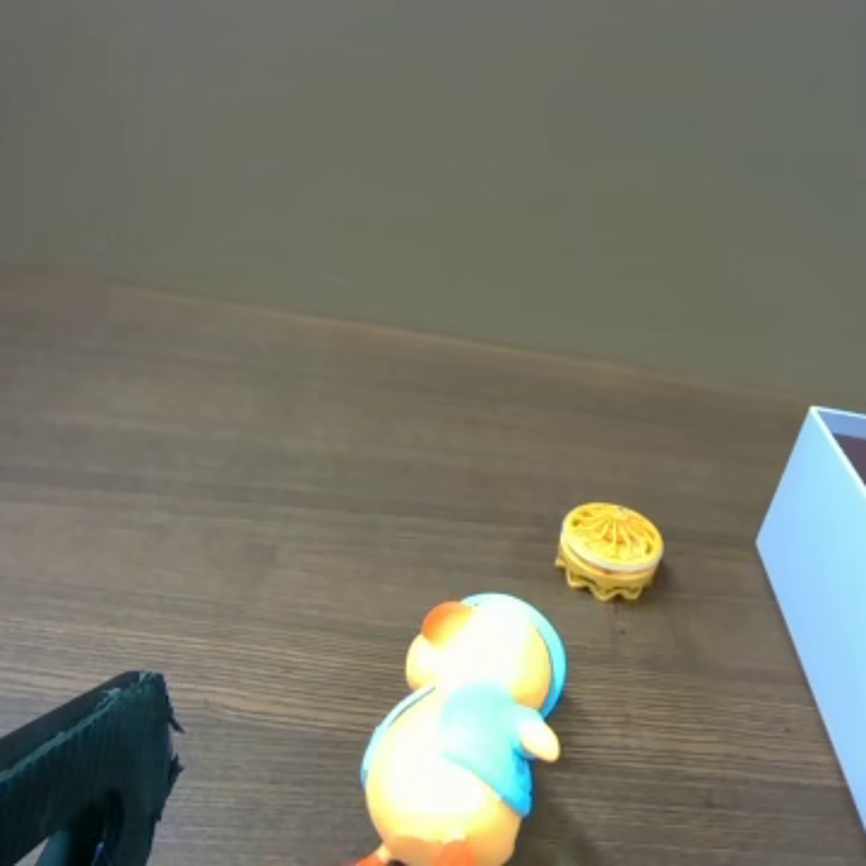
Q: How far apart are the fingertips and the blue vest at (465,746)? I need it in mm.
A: 153 mm
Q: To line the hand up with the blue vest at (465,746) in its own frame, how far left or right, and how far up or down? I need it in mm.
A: Left by 24 mm; down by 115 mm
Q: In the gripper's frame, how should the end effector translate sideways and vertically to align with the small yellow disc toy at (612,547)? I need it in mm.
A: Right by 31 mm; down by 144 mm
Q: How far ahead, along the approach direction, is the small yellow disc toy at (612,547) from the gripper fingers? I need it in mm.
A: 247 mm
